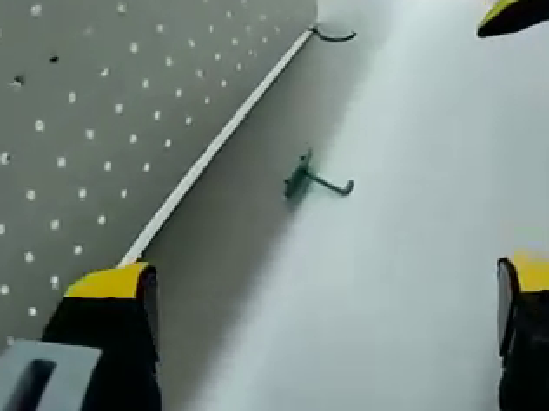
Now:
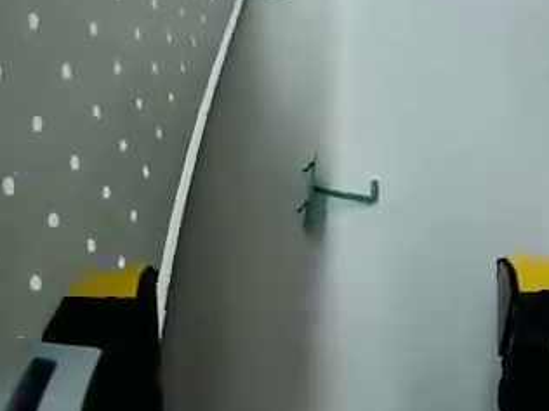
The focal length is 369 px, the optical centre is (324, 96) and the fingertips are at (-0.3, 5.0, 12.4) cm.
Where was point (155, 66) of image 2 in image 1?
[200, 73]
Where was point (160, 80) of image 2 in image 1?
[202, 85]
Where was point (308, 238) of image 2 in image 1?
[286, 204]
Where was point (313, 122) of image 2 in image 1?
[323, 132]
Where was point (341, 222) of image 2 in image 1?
[315, 202]
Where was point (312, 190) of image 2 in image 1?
[301, 173]
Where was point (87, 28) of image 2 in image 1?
[154, 26]
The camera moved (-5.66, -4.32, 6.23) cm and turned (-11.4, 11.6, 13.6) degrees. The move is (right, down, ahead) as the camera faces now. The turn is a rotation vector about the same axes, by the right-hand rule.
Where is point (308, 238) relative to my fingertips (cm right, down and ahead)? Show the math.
In image 1: (286, 204)
Lens distortion: small
With the camera's turn undone = (286, 204) rotated by (11.4, -11.6, -13.6) degrees = (230, 145)
Shift in y = 145 - 238 = -93 px
Pixels from centre = 145 - 96 = 49 px
Depth = (focal length * move down - pixels from centre * move ahead) / shift = (369 * (-4.32) - 49 * 6.23) / (-93) = (-1594.08 - 305.27) / (-93) = -1899.35 / (-93) = 20.4 cm
Right of the camera ≈ -0.9 cm
Down from the camera ≈ 8.3 cm
From the fingertips = (right, down, depth) - fingertips = (-0.9, 8.3, 20.4) - (-0.3, 5.0, 12.4) = (-0.6, 3.3, 8.0) cm
Would the fingertips close on that exact spot? no
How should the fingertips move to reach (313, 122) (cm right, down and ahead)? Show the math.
In image 1: (323, 132)
Lens distortion: small
With the camera's turn undone = (323, 132) rotated by (11.4, -11.6, -13.6) degrees = (248, 67)
Shift in x = 248 - 313 = -65 px
Pixels from centre = 248 - 324 = -76 px
Depth = (focal length * move right - pixels from centre * move ahead) / shift = (369 * (-5.66) - (-76) * 6.23) / (-65) = (-2088.54 - (-473.48)) / (-65) = -1615.06 / (-65) = 24.8 cm
Right of the camera = (x - centre x) * depth / focal length = (313 - 324) * 24.8 / 369 = -0.7 cm
Down from the camera = (y - centre y) * depth / focal length = (122 - 96) * 24.8 / 369 = 1.7 cm
From the fingertips = (right, down, depth) - fingertips = (-0.7, 1.7, 24.8) - (-0.3, 5.0, 12.4) = (-0.4, -3.3, 12.4) cm
Would the fingertips close on that exact spot? no
